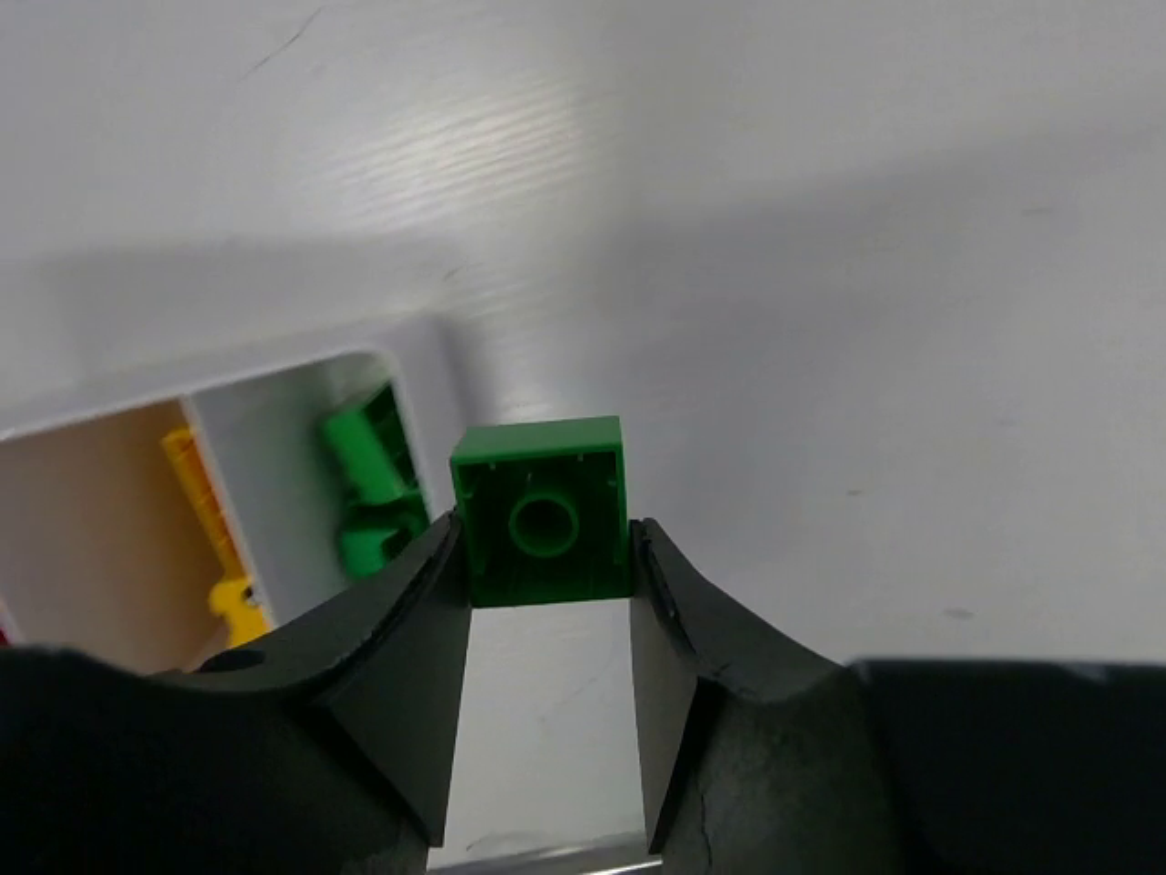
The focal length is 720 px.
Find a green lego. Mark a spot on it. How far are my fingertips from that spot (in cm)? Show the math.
Where the fingertips would meet: pixel (552, 527), depth ≈ 14.9 cm
Green lego: pixel (540, 483), depth ≈ 13.2 cm
Forward = object depth - fingertip depth = 13.2 - 14.9 = -1.7 cm
Right of the fingertips ≈ -0.2 cm
Down from the fingertips ≈ -1.0 cm
Distance = √(forward² + right² + down²) = √((-1.7)² + (-0.2)² + (-1.0)²) = 2.0 cm
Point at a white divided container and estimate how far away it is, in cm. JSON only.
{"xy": [99, 578], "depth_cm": 19.9}
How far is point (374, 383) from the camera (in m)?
0.27
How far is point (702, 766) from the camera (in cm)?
6.2
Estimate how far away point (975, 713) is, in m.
0.03
